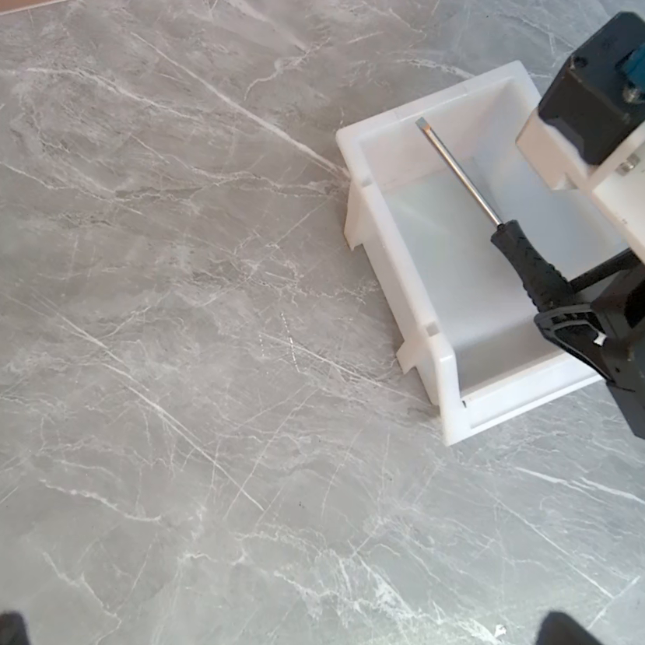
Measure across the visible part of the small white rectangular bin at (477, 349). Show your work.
Real span ~ 18.4 cm
Opposite edges: (425, 98), (552, 399)
Span in the image = sqrt((552 - 425)**2 + (399 - 98)**2) = 327 px
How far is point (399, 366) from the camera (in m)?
0.356
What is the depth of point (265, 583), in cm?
32.7
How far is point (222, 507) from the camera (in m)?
0.338
